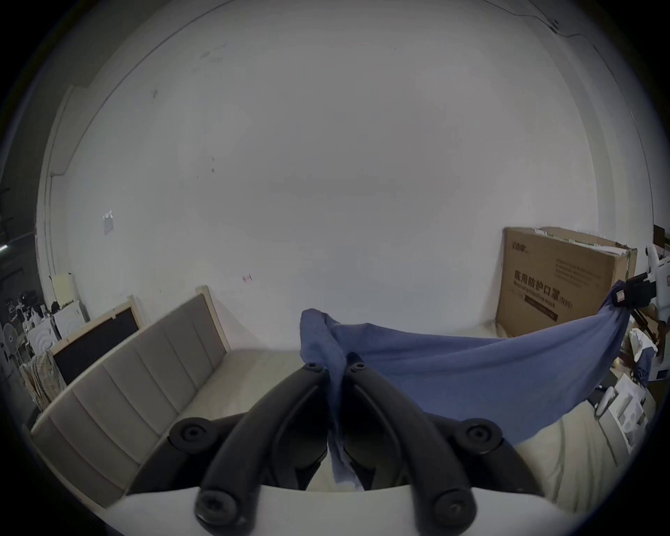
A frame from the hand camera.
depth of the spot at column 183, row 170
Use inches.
29.7 inches

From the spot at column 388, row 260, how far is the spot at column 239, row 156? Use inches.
31.8 inches

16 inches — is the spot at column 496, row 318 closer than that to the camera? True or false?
false

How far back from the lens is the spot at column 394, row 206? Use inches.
29.6 inches

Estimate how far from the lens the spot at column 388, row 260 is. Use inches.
32.0 inches

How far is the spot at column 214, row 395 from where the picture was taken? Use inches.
24.4 inches

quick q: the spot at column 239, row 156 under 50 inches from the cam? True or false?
true

